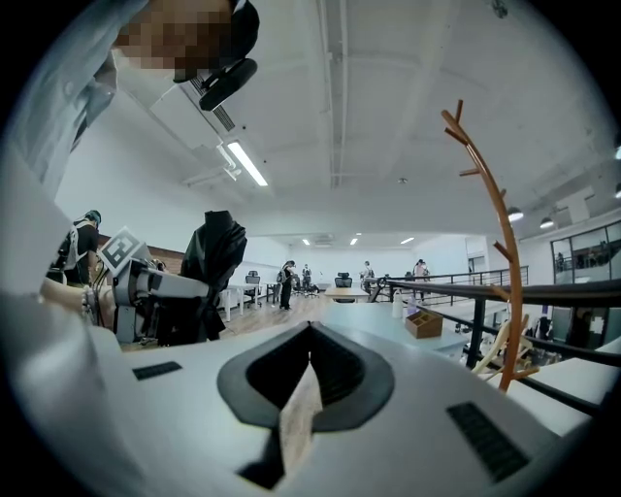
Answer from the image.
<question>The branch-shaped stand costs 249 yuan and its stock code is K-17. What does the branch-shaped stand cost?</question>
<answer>249 yuan</answer>
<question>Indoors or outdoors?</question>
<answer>Indoors</answer>
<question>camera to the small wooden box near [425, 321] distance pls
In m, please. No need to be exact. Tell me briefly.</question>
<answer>Somewhere near 0.7m.</answer>
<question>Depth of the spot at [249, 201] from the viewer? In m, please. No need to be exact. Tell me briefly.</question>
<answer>Somewhere near 4.1m.</answer>
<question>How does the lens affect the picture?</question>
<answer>The wide fisheye view bends straight lines and leaves the corners dark.</answer>
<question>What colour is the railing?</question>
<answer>Black</answer>
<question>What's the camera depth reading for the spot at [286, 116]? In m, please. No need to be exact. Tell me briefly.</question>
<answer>Around 1.9m.</answer>
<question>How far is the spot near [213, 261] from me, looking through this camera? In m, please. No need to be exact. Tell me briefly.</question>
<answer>0.2m, roughly.</answer>
